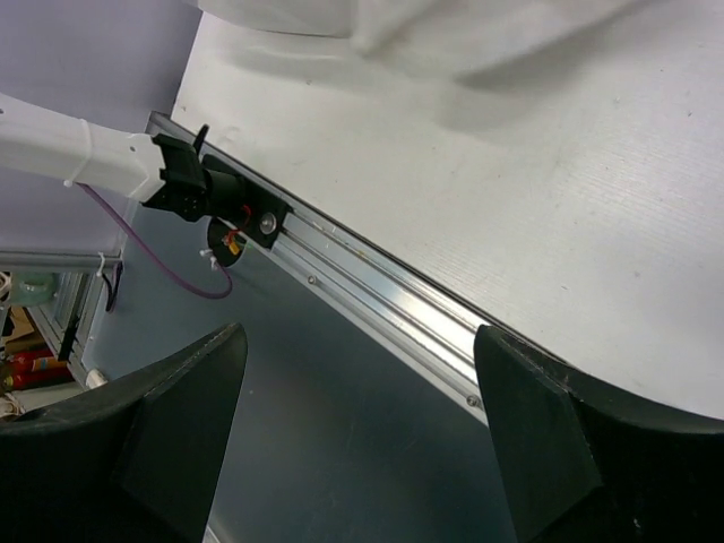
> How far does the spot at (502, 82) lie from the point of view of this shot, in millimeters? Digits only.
431
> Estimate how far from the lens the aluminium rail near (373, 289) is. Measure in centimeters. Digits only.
51.3
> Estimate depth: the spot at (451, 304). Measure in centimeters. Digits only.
45.6
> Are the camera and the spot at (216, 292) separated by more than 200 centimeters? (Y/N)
N
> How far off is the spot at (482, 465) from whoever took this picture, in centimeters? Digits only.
43.4
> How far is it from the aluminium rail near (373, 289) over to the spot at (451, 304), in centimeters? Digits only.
9.7
